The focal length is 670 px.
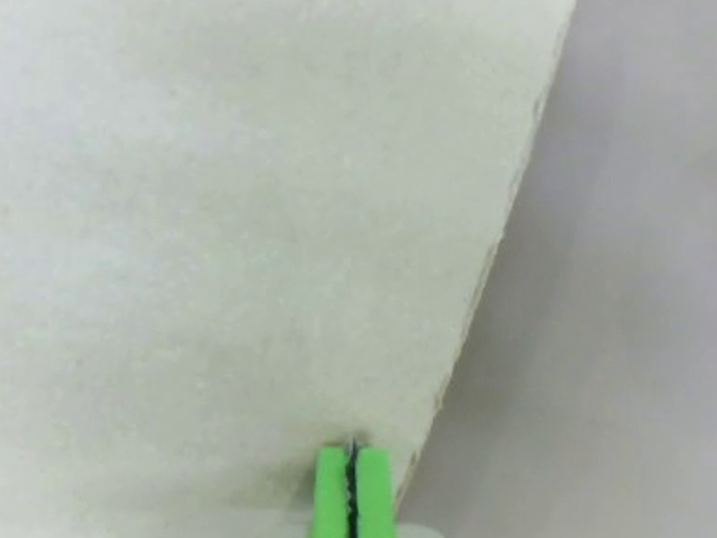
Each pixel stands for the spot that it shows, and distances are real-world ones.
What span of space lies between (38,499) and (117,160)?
0.251ft

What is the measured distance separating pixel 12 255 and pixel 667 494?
22.8 centimetres

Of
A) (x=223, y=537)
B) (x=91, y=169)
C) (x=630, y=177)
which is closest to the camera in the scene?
(x=91, y=169)

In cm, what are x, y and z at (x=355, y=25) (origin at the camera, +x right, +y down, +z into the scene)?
(0.0, -4.4, 11.4)

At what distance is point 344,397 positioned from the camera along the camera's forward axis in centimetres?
13.6

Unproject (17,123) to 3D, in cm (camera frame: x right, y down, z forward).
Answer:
(-6.0, -2.7, 10.6)

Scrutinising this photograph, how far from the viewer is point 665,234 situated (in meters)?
0.202

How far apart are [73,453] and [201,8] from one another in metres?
0.092

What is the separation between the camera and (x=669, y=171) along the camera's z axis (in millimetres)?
198

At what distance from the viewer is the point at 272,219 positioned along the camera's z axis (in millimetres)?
119

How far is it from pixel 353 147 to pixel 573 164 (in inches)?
4.11

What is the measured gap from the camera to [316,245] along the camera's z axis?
0.125 metres

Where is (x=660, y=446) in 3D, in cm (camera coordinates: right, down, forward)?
(11.0, 6.2, 21.6)

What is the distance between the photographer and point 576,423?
216 mm

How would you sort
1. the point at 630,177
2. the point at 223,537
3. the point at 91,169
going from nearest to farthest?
the point at 91,169 → the point at 223,537 → the point at 630,177

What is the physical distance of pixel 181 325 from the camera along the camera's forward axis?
0.122m

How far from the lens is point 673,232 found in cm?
20.2

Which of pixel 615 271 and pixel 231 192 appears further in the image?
pixel 615 271

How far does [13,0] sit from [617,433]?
8.58 inches

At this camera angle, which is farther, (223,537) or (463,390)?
(463,390)

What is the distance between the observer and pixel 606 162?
19.9 centimetres

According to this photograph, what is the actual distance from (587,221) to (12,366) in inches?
6.63
